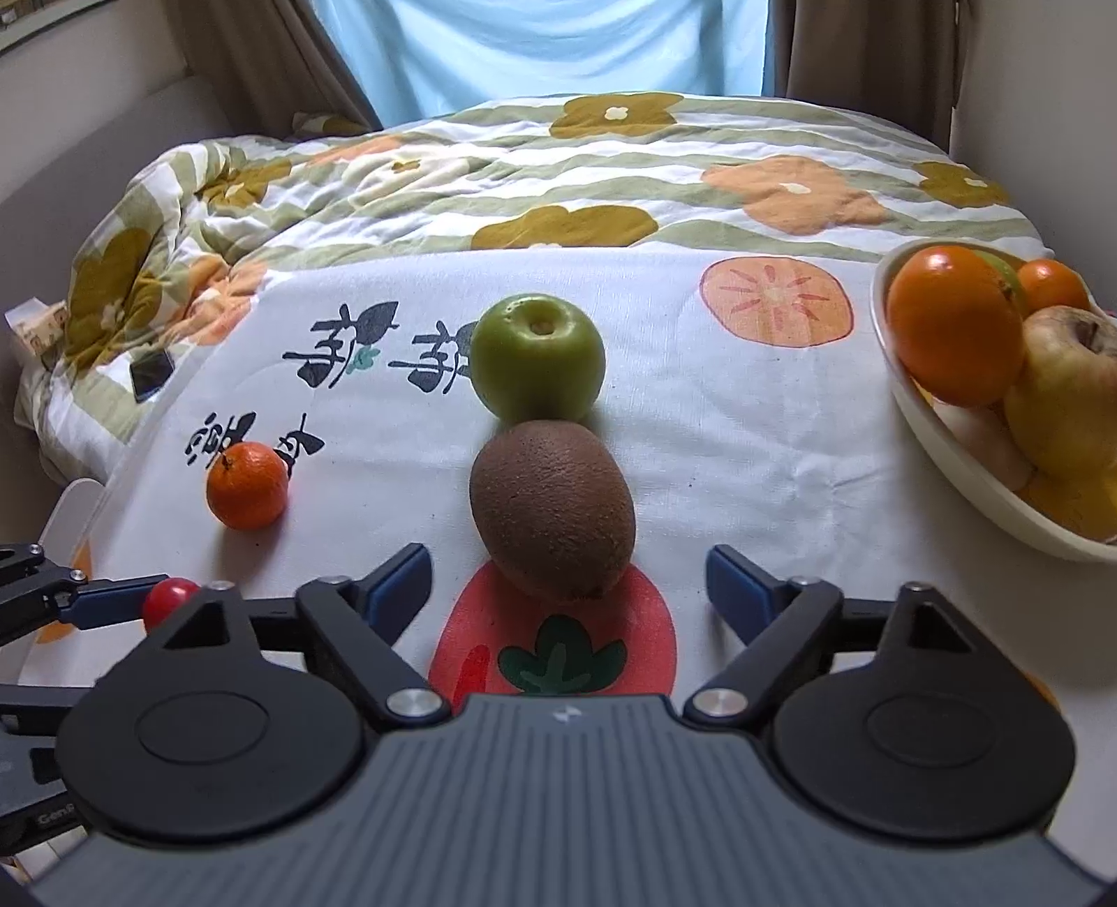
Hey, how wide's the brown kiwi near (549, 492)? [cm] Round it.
5 cm

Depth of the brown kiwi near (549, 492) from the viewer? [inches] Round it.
6 in

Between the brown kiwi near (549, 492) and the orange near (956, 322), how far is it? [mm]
147 mm

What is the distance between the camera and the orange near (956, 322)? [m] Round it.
0.13 m

